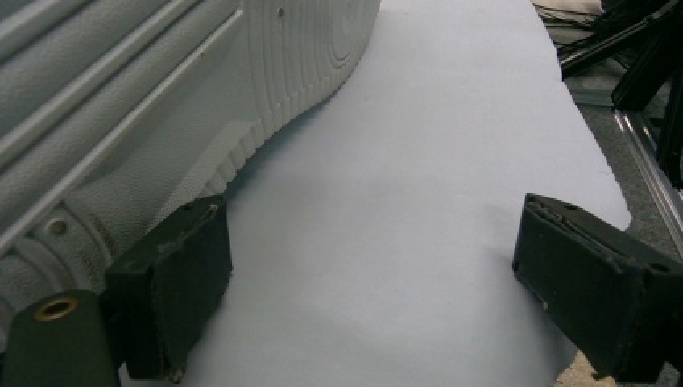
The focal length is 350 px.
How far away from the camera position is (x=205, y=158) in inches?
3.53

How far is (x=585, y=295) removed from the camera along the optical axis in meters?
0.068

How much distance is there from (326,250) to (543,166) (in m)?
0.085

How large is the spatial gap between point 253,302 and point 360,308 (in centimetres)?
2.9

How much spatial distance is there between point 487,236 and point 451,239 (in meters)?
0.011

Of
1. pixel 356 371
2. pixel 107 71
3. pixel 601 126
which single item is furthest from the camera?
pixel 601 126

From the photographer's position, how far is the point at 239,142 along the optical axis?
0.100 metres

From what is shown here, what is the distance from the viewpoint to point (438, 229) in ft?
0.361

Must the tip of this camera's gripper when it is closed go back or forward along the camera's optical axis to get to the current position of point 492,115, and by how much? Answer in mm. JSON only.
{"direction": "forward", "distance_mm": 34}

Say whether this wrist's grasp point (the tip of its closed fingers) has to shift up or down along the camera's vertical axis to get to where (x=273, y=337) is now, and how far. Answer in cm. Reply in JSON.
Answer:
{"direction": "down", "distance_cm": 3.1}

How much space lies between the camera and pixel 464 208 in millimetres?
115

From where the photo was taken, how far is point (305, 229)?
0.111 metres

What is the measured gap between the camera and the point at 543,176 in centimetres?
12.4

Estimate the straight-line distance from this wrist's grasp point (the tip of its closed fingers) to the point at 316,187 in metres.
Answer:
0.021

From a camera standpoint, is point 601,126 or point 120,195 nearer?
point 120,195

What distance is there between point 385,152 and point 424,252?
4.4cm

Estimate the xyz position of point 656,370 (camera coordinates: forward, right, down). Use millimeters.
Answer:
(61, 55, 31)

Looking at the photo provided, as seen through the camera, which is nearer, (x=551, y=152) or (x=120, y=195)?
(x=120, y=195)

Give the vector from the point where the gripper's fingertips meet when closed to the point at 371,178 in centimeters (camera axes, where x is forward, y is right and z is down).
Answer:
(1.2, 0.2, -1.2)

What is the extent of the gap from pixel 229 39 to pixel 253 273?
6.3cm

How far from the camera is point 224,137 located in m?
0.095

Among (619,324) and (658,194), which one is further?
(658,194)

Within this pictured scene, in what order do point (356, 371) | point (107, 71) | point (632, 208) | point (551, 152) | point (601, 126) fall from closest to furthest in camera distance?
point (107, 71) → point (356, 371) → point (551, 152) → point (632, 208) → point (601, 126)

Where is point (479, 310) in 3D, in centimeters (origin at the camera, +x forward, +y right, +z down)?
(9.4, 3.7, 3.2)

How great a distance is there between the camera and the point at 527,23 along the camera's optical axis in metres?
0.198

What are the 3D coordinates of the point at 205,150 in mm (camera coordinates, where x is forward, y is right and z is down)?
(90, -35, -11)

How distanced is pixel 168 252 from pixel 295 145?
0.080 meters
